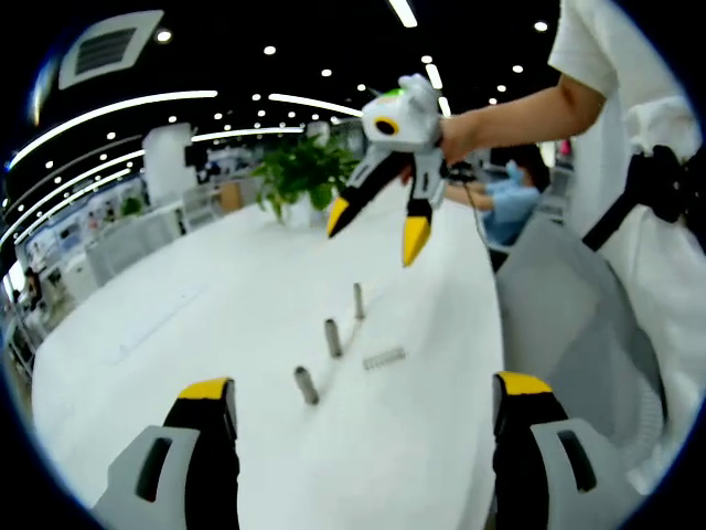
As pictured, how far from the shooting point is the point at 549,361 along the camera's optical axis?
0.210 m

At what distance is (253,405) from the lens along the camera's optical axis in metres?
0.216

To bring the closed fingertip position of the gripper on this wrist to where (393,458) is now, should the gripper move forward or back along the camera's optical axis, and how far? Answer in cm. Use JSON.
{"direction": "forward", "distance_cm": 4.8}

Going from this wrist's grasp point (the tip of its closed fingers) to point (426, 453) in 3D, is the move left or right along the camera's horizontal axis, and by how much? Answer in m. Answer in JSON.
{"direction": "right", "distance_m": 0.059}

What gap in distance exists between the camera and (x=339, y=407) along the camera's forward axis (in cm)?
21.9

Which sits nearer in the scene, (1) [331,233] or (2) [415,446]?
(2) [415,446]

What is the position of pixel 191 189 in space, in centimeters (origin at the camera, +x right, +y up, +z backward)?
(-217.5, 104.3, -231.5)

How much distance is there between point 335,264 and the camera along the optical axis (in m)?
0.511

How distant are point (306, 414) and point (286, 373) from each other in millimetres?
65

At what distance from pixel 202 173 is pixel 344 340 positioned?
221.99 inches

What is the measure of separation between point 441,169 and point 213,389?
0.263 metres

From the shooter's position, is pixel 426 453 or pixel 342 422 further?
pixel 342 422

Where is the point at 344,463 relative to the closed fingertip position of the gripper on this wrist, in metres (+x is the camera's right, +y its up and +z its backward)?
(-0.018, -0.119, -0.047)

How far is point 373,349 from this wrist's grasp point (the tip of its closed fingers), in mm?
184

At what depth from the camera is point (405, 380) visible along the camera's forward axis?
247 mm

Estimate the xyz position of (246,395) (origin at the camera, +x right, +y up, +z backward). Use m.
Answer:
(-0.136, -0.150, -0.227)

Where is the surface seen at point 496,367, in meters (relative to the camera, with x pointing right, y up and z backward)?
(0.172, -0.122, -0.241)

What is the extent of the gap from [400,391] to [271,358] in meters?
0.172

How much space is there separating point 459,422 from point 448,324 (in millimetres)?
157

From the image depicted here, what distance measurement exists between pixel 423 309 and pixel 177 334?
43.1 centimetres

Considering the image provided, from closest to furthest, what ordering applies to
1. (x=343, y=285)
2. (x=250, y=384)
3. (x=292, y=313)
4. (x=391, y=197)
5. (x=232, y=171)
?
(x=250, y=384) < (x=292, y=313) < (x=343, y=285) < (x=391, y=197) < (x=232, y=171)

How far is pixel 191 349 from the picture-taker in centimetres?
28.6

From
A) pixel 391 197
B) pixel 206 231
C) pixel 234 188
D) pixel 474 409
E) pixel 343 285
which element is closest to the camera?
pixel 474 409

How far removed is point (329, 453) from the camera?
0.563 feet

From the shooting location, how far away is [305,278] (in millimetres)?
462

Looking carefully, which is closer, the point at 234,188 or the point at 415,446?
the point at 415,446

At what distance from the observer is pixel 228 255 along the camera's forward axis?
598mm
